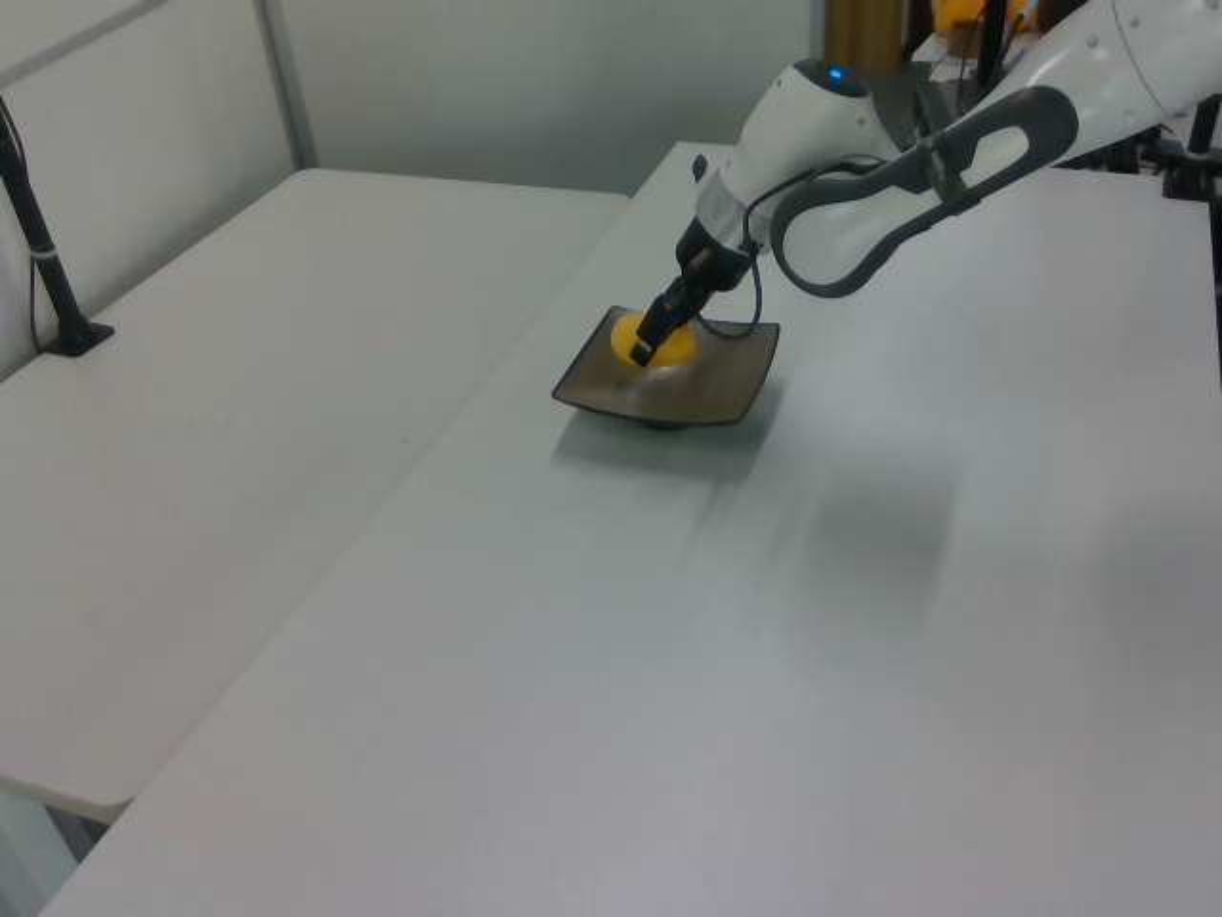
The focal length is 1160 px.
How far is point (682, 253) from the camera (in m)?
1.152
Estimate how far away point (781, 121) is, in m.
1.024
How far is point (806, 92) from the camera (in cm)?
100.6
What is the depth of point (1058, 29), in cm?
90.1
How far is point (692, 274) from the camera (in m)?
1.149
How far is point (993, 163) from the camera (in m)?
0.901
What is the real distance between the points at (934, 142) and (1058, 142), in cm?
9.2
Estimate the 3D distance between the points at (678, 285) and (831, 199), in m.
0.236
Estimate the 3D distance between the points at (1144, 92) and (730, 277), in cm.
40.7
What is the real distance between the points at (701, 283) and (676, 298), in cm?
2.9
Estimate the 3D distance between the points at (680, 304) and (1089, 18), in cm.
45.0
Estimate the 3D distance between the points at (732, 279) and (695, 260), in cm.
4.2
